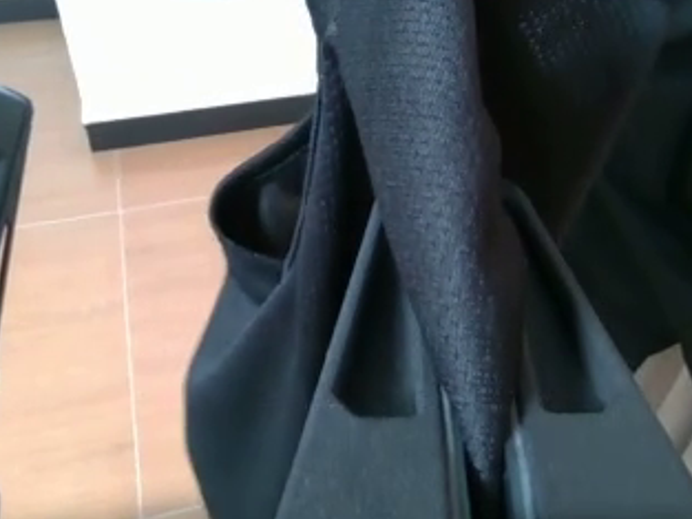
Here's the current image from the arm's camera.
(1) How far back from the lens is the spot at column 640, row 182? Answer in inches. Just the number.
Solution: 21
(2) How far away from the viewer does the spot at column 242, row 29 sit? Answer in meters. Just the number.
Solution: 1.70
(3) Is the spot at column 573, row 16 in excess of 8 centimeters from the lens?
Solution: yes
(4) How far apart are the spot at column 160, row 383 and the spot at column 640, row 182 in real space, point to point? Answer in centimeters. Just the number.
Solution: 101
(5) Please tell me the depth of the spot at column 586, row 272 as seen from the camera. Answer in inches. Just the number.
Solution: 23
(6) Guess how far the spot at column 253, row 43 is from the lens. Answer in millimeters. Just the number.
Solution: 1728
